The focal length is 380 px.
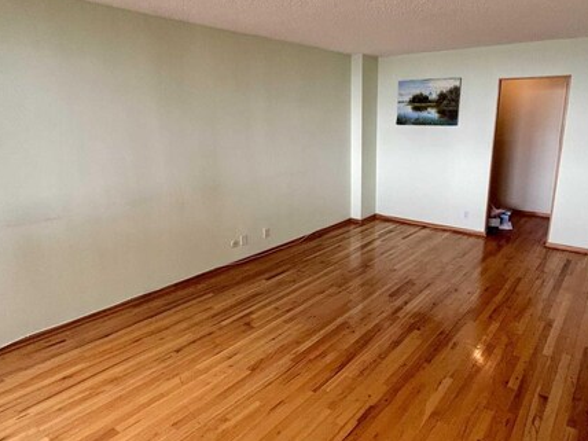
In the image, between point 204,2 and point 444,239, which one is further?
point 444,239

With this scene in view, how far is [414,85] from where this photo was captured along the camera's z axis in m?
5.04

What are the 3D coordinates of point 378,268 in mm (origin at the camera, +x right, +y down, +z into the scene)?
(906, 506, 3971)

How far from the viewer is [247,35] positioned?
3821mm

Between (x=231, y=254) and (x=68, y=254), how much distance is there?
4.90ft

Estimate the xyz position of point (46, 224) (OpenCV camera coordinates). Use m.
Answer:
(-1.69, 0.02, 2.92)

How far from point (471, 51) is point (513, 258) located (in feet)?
8.44

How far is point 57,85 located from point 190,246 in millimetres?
1632

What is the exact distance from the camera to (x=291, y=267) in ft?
13.5

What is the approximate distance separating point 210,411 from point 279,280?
67.4 inches

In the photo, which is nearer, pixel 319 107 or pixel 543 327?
pixel 543 327

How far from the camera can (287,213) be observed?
470 cm

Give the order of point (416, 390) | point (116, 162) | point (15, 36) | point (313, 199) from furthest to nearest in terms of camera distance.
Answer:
1. point (313, 199)
2. point (116, 162)
3. point (15, 36)
4. point (416, 390)

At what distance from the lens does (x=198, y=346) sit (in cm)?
278

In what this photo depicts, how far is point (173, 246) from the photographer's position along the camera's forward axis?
365cm

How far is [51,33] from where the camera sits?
2740 mm

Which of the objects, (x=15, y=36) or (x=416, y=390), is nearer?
(x=416, y=390)

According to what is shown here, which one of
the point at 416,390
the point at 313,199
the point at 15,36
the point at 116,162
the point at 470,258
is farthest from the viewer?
the point at 313,199

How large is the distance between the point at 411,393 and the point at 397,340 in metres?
0.55

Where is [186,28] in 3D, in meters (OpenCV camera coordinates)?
(-0.89, -1.64, 3.38)

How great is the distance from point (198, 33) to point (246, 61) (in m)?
0.56

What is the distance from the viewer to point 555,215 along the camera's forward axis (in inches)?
164

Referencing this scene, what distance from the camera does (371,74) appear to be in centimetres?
527
